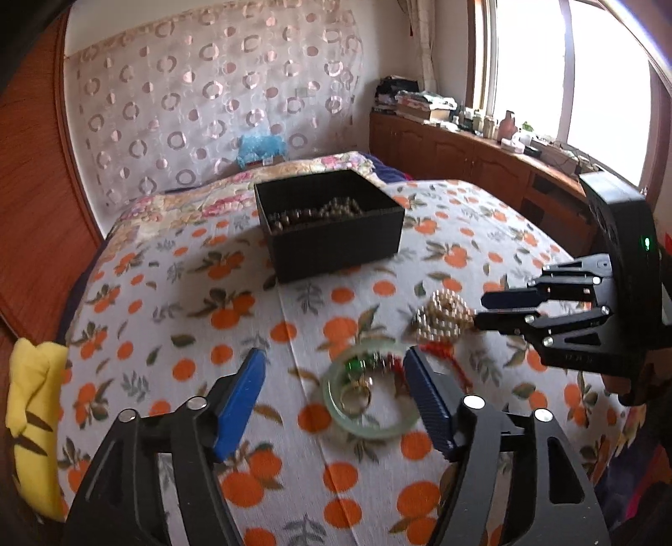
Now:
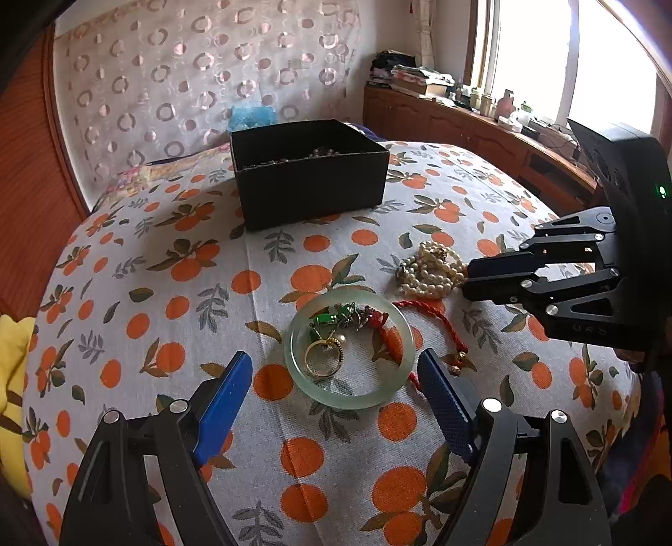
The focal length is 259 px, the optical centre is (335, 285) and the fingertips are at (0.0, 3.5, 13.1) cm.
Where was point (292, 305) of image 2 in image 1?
[326, 353]
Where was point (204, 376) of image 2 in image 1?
[254, 415]
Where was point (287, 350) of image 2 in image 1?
[326, 392]
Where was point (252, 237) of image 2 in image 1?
[284, 288]
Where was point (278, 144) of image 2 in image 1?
[299, 193]
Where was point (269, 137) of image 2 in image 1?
[290, 187]
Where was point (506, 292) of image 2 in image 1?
[511, 325]
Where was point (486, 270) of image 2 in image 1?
[494, 303]
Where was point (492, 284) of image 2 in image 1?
[499, 318]
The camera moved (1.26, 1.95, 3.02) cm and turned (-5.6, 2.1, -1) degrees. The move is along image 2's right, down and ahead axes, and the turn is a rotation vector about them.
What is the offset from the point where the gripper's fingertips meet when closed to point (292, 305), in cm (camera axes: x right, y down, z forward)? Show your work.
Same point in image 1: (326, 353)
Lens distortion: small
With the camera's turn undone = (326, 353) rotated by (5.6, -2.1, 1) degrees = (316, 326)
Shift in x = 316 - 292 = 24 px
Pixels from centre = 316 - 335 = -19 px
Depth = (focal length · move right - pixels from centre · move ahead) / shift = (259 · 1.26 - (-19) · 3.02) / 24 = (326.34 - (-57.38)) / 24 = 383.72 / 24 = 16.0 cm
Right of the camera = (x - centre x) · depth / focal length = (292 - 335) · 16.0 / 259 = -2.7 cm
Down from the camera = (y - centre y) · depth / focal length = (305 - 285) · 16.0 / 259 = 1.2 cm
Offset = (right, down, depth) - fingertips = (-2.7, 1.2, 16.0) - (0.0, 3.5, 13.1) = (-2.7, -2.3, 2.9) cm
Between the fingers? no
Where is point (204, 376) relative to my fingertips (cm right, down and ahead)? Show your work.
Same point in image 1: (254, 415)
Lens distortion: too large to triangulate
Depth ≈ 12.5 cm
Right of the camera ≈ -7.3 cm
Down from the camera ≈ 5.1 cm
Offset = (right, down, depth) - fingertips = (-7.3, 5.1, 12.5) - (0.0, 3.5, 13.1) = (-7.3, 1.6, -0.6) cm
Between the fingers? no
